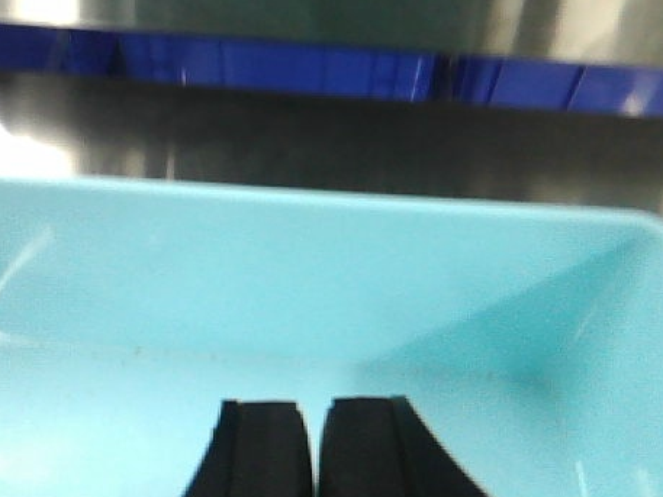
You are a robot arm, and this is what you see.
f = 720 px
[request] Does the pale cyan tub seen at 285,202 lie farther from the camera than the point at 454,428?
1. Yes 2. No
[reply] 2
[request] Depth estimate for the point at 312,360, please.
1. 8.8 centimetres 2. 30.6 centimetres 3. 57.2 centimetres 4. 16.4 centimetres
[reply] 2
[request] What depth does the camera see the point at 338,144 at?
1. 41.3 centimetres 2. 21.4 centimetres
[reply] 1
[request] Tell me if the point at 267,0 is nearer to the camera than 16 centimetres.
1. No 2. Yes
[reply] 1
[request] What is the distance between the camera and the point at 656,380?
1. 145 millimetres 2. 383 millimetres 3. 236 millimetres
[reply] 3
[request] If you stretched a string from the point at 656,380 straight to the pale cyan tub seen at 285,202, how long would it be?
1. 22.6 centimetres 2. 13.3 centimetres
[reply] 2
